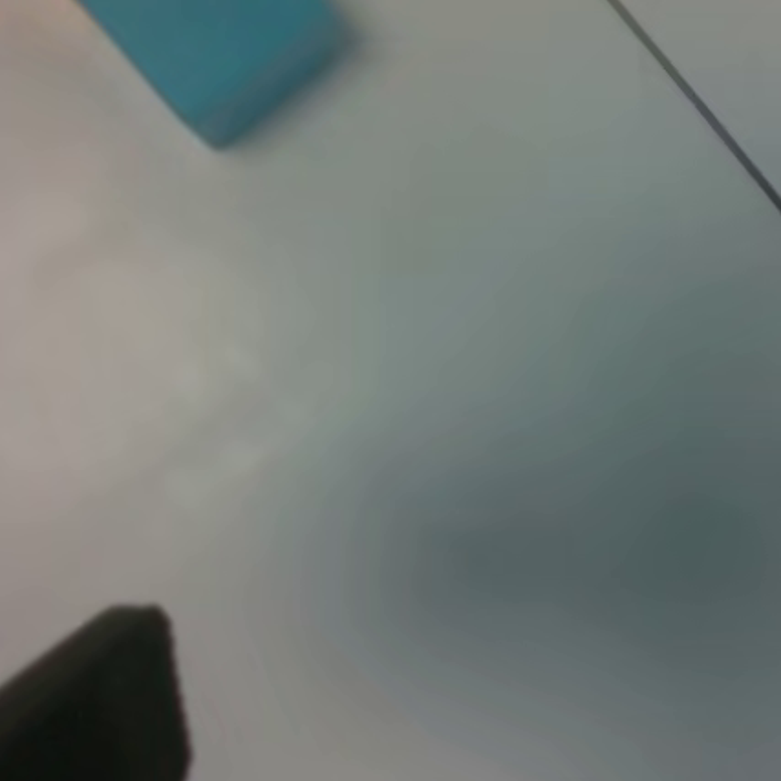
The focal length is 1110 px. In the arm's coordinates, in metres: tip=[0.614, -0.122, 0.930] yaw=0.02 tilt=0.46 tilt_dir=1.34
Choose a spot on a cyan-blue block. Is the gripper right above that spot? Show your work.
Cyan-blue block: pixel (213, 10)
Spot straight below the gripper: (461, 512)
Error right in the picture ≈ -0.057 m
Error up in the picture ≈ 0.109 m
Picture right, in the arm's axes = (cos(yaw), sin(yaw)) = (cos(0.02), sin(0.02)) = (1.000, 0.020)
Picture up, in the arm's axes = (-sin(yaw), cos(yaw)) = (-0.020, 1.000)
Move = error right × picture right + error up × picture up = -0.057 × (1.000, 0.020) + 0.109 × (-0.020, 1.000) = (-0.059, 0.108) m
New position = tip + move = (0.614, -0.122) + (-0.059, 0.108) = (0.555, -0.014) m
Length of the move = √((-0.059)² + 0.108²) = 0.123 m
Lined up (within 0.02 m)? 0.123 ≥ 0.02, so no
